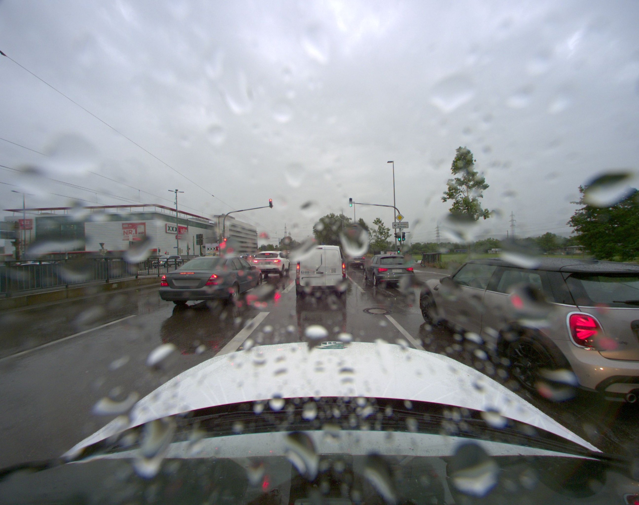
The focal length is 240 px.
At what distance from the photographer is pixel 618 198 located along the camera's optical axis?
2987 cm

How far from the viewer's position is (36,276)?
7050 mm

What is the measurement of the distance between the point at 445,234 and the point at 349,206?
913 cm

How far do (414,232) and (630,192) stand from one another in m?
25.5

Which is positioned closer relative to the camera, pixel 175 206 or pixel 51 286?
pixel 51 286

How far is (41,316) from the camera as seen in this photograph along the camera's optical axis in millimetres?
6910

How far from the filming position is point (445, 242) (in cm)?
2163

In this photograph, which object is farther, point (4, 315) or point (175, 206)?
point (175, 206)

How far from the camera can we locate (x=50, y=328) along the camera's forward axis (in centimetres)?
724

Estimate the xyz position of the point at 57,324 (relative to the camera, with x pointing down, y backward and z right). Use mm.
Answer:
(2268, -7446, -8301)

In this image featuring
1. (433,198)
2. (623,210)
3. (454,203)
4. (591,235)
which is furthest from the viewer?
(591,235)

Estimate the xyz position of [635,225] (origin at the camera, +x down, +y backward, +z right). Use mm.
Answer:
(-2944, -27268, 35540)

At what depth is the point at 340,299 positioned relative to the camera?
7.71 metres

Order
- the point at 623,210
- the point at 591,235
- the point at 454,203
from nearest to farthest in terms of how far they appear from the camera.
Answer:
1. the point at 454,203
2. the point at 623,210
3. the point at 591,235

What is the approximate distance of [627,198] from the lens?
86.4 feet

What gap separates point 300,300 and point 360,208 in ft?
57.5

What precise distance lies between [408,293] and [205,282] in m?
7.40

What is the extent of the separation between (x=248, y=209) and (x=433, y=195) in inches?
687

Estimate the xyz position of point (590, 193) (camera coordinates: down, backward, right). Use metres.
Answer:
(-6.94, -29.45, 32.88)

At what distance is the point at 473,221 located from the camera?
17.0 metres

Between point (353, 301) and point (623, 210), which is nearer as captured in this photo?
point (353, 301)

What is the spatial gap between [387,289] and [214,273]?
254 inches

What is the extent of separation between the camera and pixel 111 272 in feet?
31.2
